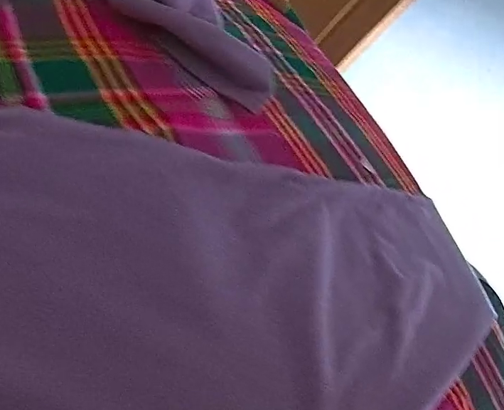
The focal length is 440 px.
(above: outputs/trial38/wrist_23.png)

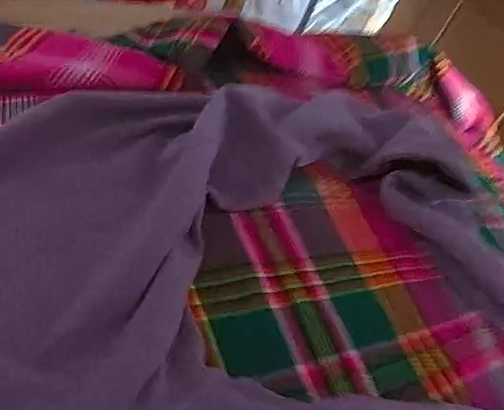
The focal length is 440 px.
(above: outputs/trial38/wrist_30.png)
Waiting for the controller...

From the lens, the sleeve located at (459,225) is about 29.3 cm away.
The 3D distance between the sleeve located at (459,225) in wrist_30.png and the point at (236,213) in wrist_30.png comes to 16.1 cm.
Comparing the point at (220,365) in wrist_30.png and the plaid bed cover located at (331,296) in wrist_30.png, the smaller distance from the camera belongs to the point at (220,365) in wrist_30.png.
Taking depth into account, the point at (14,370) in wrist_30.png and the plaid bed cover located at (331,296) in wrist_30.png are 17.6 cm apart.
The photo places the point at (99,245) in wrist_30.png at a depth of 20.4 cm.
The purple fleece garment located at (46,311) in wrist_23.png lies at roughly 15.5 cm from the camera.
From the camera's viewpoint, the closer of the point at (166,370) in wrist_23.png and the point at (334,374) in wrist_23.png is the point at (166,370) in wrist_23.png.
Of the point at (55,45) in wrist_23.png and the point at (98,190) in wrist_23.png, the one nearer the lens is the point at (98,190) in wrist_23.png.
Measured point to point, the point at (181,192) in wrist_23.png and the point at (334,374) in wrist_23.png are 12.8 cm apart.
